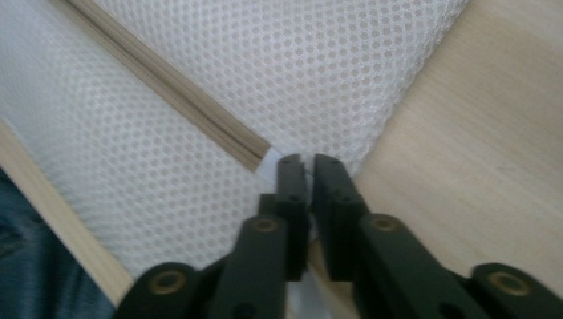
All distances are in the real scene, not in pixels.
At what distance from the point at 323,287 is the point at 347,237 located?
2.8 centimetres

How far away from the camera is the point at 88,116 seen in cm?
10.1

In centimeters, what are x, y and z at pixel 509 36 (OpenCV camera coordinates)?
(8.4, -4.5, 10.6)

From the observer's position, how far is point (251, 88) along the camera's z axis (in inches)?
3.89

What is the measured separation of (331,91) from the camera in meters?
0.09

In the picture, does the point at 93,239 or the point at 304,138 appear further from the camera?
the point at 93,239

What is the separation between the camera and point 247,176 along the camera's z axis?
9.4 centimetres

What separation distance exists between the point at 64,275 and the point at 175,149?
166 mm

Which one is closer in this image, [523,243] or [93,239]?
[523,243]

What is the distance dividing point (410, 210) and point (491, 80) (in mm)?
56

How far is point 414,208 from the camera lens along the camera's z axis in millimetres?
105

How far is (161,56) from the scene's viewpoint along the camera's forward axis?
107 millimetres

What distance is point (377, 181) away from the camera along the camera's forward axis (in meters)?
0.11

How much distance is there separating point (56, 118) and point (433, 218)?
14.2 centimetres

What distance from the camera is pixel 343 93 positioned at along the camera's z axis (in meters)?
0.09

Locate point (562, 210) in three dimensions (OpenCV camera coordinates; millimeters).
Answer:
(95, 17, 97)

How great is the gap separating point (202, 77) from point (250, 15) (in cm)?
2.9

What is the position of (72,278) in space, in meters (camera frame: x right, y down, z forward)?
(-0.140, 0.080, 0.192)

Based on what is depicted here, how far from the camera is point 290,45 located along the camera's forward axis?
98mm

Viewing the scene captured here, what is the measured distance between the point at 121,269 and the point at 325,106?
10.6 centimetres

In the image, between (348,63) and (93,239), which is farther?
(93,239)
